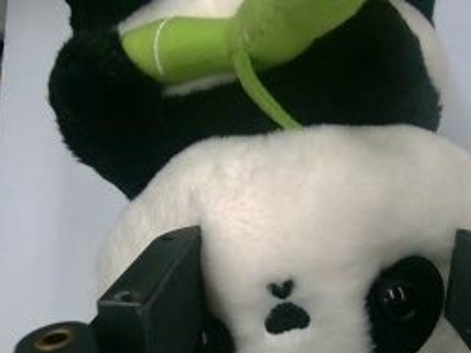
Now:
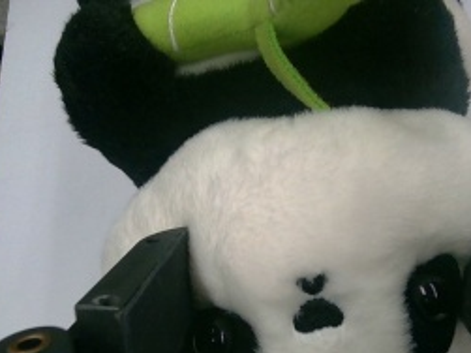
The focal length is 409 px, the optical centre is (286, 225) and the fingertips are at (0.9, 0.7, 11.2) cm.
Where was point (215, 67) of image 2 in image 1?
[199, 88]
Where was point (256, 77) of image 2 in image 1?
[238, 96]
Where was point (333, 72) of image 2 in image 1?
[307, 92]
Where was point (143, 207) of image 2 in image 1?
[132, 218]
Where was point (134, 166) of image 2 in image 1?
[125, 181]
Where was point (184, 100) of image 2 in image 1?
[171, 119]
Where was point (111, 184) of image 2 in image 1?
[108, 195]
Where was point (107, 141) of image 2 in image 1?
[100, 159]
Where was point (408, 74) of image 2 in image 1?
[375, 94]
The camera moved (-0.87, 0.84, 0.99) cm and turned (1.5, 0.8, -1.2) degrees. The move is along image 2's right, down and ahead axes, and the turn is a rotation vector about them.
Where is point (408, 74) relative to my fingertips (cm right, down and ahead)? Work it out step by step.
In image 1: (375, 94)
Lens distortion: small
Without the rotation = (375, 94) rotated by (-1.5, -0.8, 1.2) degrees = (371, 108)
Shift in x = 371 − 408 = -37 px
Pixels from centre = 371 − 286 = 85 px
Depth = (focal length × move right − pixels from centre × move ahead) / shift = (409 × (-0.87) − 85 × 0.99) / (-37) = (-355.83 − 84.15) / (-37) = -439.98 / (-37) = 11.9 cm
Right of the camera = (x − centre x) × depth / focal length = (408 − 286) × 11.9 / 409 = 3.5 cm
Down from the camera = (y − centre y) × depth / focal length = (74 − 225) × 11.9 / 409 = -4.4 cm
From the fingertips = (right, down, depth) − fingertips = (3.5, -4.4, 11.9) − (0.9, 0.7, 11.2) = (2.6, -5.1, 0.7) cm
Between the fingers? no
